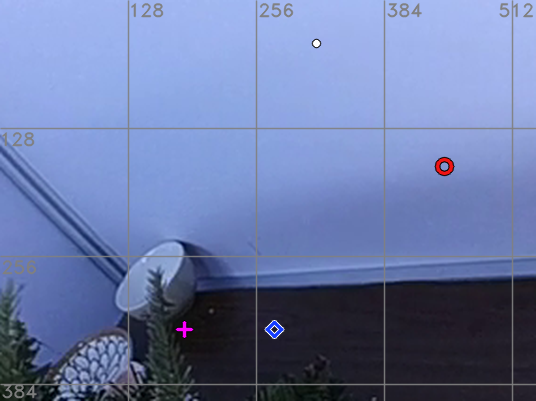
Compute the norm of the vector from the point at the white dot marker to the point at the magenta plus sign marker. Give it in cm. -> 44.1
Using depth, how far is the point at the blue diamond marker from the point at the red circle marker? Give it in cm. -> 27.7
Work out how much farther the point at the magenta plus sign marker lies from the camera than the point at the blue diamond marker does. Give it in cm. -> 10.9
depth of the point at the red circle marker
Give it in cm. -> 54.1
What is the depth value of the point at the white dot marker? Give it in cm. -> 51.3
